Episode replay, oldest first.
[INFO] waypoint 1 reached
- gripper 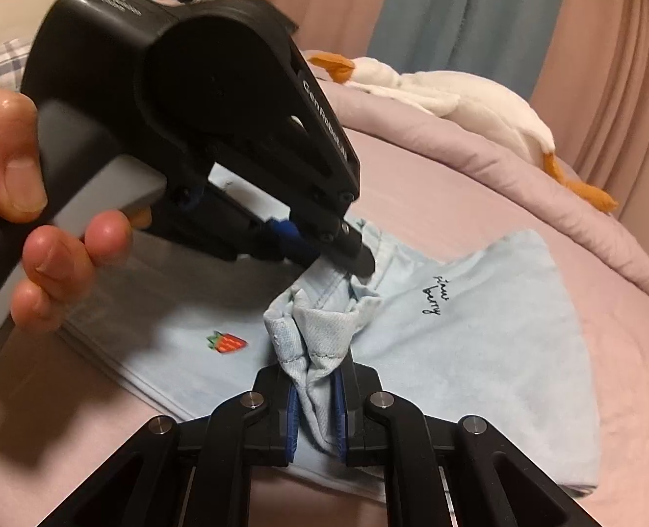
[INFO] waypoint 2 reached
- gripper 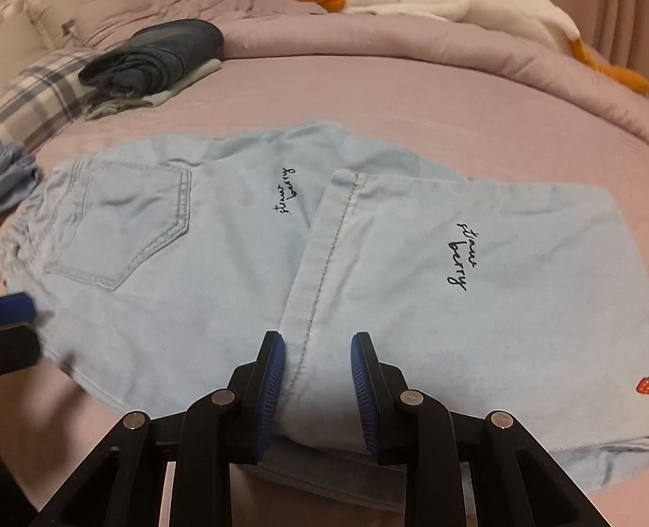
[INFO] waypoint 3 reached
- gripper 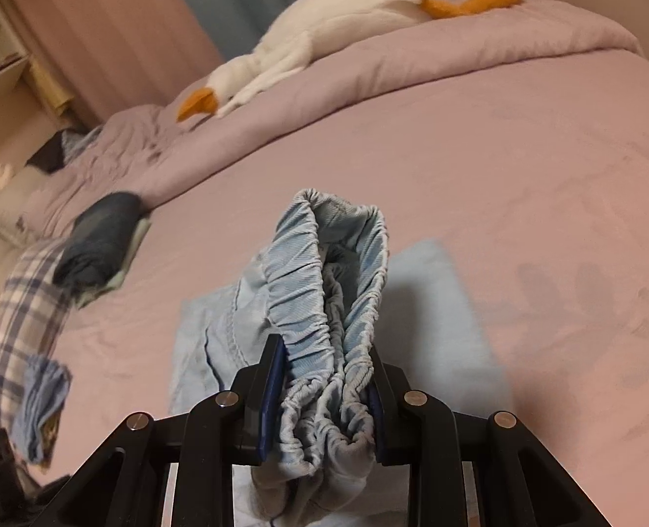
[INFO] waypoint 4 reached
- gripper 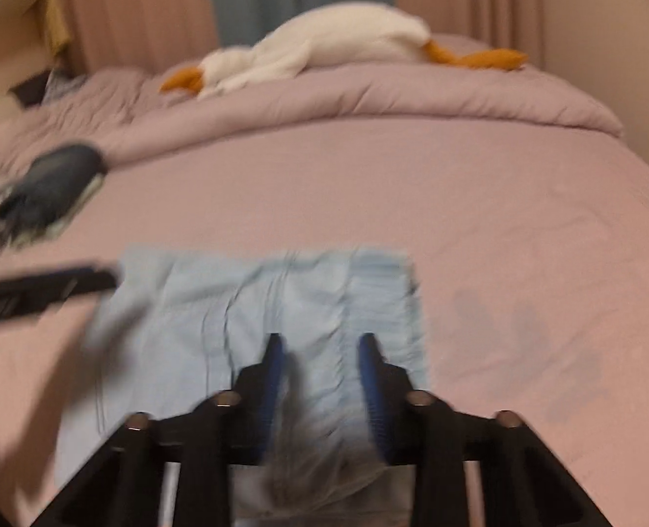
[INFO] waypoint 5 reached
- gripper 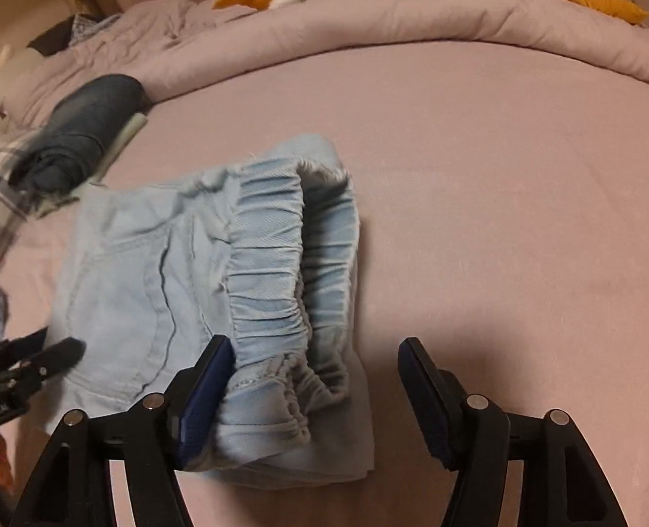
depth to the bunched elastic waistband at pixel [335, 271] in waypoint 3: 12.9 centimeters
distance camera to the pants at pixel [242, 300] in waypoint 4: 17.3 centimeters
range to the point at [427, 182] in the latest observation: 17.3 centimeters
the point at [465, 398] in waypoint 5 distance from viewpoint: 7.2 centimeters
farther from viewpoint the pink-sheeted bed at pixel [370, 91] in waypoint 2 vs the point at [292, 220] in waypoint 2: the pink-sheeted bed at pixel [370, 91] in waypoint 2
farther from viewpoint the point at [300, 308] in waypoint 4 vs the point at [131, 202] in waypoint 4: the point at [131, 202] in waypoint 4
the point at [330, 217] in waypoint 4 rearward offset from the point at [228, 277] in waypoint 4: 10.8 centimeters
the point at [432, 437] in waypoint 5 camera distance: 7.0 centimeters
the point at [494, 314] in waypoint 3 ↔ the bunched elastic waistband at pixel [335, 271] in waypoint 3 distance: 11.9 centimeters
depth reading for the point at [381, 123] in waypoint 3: 38.6 centimeters
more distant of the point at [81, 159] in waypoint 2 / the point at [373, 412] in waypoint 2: the point at [81, 159] in waypoint 2
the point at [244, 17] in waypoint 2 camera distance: 54.2 centimeters
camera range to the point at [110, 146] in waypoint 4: 49.4 centimeters
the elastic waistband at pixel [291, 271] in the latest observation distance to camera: 10.1 centimeters
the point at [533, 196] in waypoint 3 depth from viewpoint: 20.9 centimeters
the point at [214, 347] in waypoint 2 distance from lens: 11.6 centimeters
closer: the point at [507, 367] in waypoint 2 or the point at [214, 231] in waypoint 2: the point at [507, 367] in waypoint 2
